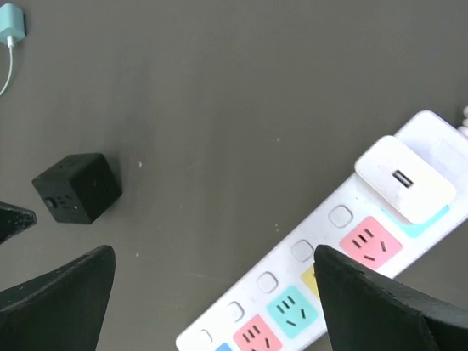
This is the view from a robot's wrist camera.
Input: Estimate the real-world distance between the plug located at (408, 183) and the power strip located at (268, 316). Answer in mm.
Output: 157 mm.
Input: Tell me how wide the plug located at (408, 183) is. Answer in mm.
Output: 32 mm.
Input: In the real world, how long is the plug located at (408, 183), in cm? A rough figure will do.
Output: 5 cm.
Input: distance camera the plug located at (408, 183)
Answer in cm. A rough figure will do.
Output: 20 cm.
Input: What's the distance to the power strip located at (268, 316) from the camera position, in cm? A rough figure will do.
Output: 29 cm.
